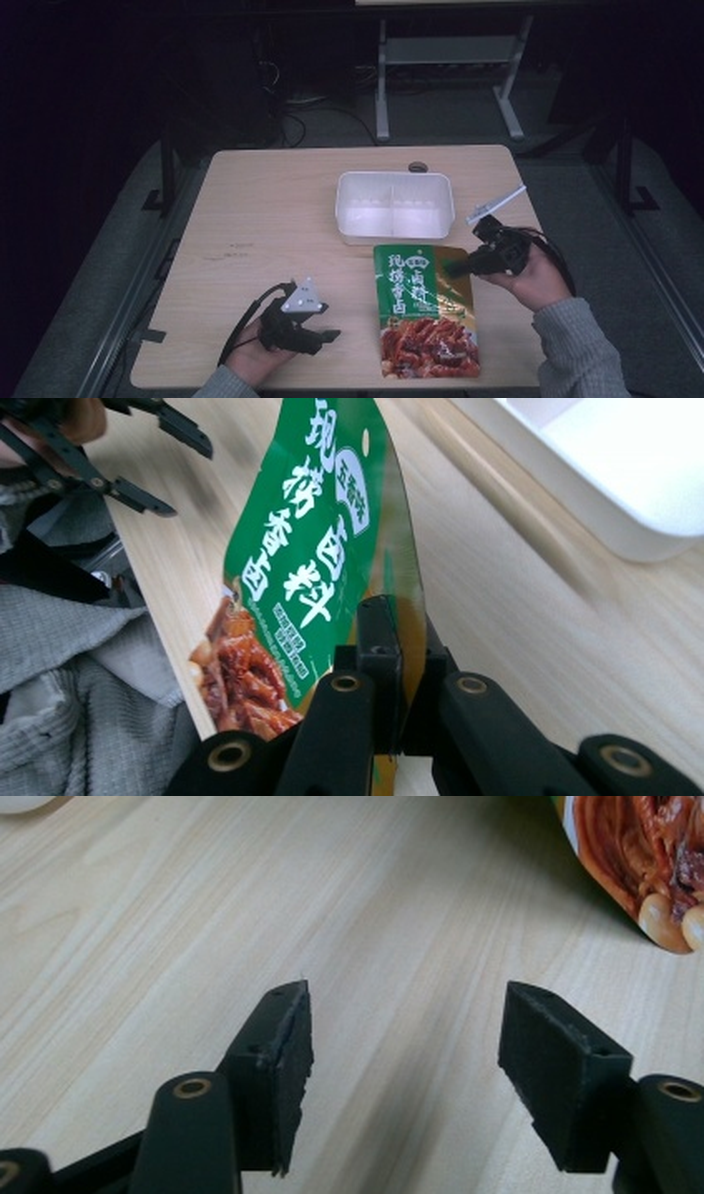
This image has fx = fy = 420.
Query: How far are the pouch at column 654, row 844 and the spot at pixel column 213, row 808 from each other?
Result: 18.0 centimetres
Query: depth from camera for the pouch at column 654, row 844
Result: 14.4 centimetres
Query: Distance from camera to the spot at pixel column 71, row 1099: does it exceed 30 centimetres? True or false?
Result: false
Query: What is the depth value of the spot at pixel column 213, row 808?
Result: 18.7 centimetres
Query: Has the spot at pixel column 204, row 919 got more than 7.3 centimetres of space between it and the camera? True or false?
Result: true
